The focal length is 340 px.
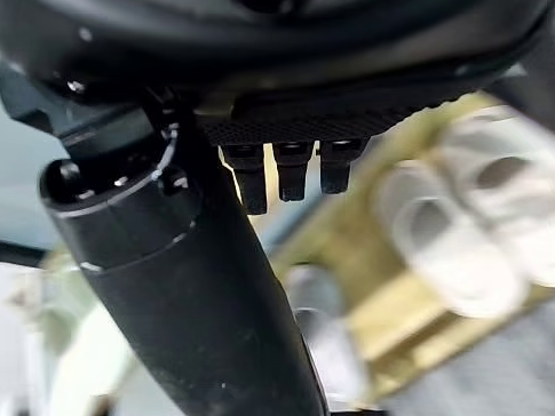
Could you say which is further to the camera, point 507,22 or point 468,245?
point 468,245

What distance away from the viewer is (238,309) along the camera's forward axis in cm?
6.6

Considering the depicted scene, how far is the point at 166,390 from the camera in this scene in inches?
2.81

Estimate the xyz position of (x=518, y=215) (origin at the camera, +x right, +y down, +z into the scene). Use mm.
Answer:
(270, 9, 413)

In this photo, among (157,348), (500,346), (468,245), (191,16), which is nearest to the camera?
(191,16)

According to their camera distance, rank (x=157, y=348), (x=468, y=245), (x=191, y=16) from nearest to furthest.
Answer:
(x=191, y=16) < (x=157, y=348) < (x=468, y=245)

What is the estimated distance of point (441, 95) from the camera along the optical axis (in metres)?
0.059

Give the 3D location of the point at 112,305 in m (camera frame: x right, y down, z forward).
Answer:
(-0.030, 0.018, 0.061)

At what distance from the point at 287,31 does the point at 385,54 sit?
14 millimetres

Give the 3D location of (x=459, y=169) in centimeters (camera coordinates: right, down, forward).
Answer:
(22.6, -4.8, 45.8)

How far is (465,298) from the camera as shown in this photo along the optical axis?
427 mm

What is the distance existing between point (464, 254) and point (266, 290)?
43.6 centimetres

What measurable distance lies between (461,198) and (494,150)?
0.065m

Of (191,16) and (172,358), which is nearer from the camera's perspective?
(191,16)

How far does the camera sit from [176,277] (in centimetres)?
6.0

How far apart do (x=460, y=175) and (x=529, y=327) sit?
13.85 inches

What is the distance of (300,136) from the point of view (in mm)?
72

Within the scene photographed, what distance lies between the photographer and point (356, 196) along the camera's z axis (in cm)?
56.6

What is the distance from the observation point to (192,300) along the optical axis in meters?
0.063

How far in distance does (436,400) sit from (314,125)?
30.74 inches

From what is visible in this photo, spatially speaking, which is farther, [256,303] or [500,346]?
[500,346]

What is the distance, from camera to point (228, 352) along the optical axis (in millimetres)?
69

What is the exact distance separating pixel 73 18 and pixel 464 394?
797mm
